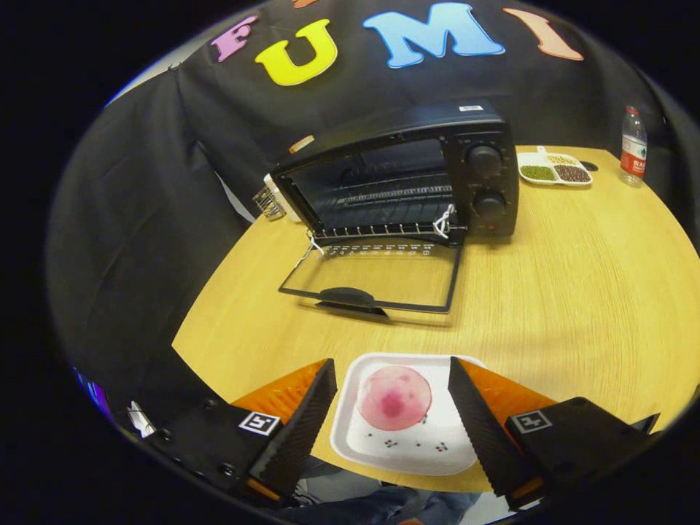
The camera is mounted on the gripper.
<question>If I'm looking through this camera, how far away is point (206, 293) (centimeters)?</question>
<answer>From the viewpoint of this photo, point (206, 293) is 54.7 cm away.</answer>
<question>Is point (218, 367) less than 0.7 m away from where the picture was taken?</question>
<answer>yes</answer>
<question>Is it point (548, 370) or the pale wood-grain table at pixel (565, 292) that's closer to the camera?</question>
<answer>Between point (548, 370) and the pale wood-grain table at pixel (565, 292), the one more in the foreground is point (548, 370).</answer>
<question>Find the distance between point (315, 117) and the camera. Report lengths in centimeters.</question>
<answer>The z-distance from the camera to point (315, 117) is 63.3 cm.</answer>
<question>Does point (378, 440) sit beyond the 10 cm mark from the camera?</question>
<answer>yes</answer>
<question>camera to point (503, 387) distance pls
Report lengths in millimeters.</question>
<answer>In this image, the depth of point (503, 387) is roughly 81 mm.</answer>
